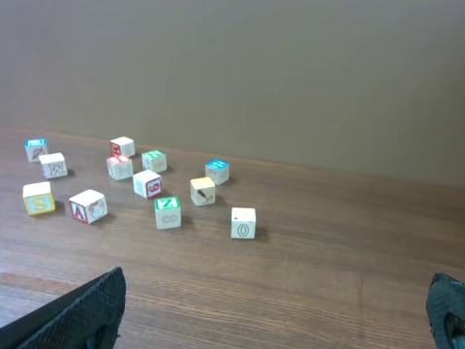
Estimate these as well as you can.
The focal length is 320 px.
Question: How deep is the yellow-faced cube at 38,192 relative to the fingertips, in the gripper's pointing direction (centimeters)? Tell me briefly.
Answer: Looks like 28.4cm.

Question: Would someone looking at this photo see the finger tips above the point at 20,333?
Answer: Yes.

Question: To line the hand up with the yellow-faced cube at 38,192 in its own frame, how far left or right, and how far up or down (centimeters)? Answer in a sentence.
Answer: Move 31.3cm left and 11.9cm down.

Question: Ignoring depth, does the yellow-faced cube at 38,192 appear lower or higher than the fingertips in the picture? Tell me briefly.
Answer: In the picture, the yellow-faced cube at 38,192 appears higher than the fingertips.

